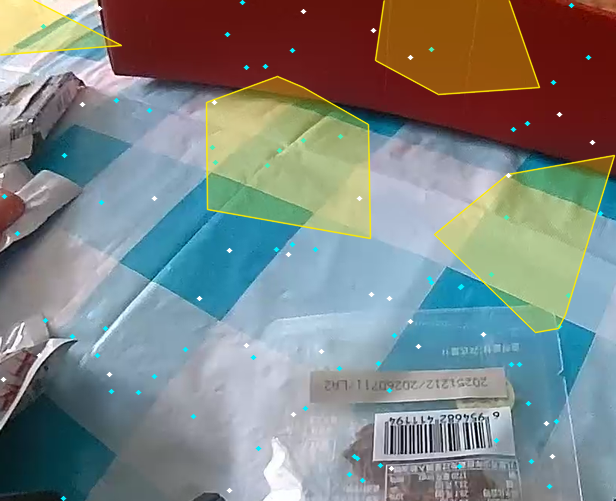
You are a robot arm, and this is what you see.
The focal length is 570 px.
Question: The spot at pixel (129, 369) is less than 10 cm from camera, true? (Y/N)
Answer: N.

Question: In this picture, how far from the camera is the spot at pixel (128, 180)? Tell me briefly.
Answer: Depth: 25 cm.

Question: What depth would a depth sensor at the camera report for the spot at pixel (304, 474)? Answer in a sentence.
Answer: The depth is 15 cm.

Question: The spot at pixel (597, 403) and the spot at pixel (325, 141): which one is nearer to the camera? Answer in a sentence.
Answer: The nearer one is the spot at pixel (597, 403).

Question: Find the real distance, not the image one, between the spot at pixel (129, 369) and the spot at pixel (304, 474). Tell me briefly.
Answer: Somewhere around 7 cm.

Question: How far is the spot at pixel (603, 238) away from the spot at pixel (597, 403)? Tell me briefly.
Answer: ~7 cm

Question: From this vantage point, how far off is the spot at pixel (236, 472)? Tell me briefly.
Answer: 15 cm or so.

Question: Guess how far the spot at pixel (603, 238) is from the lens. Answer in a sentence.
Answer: The spot at pixel (603, 238) sits about 19 cm away.

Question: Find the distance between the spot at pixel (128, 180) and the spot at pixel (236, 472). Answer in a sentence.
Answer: I get 15 cm.

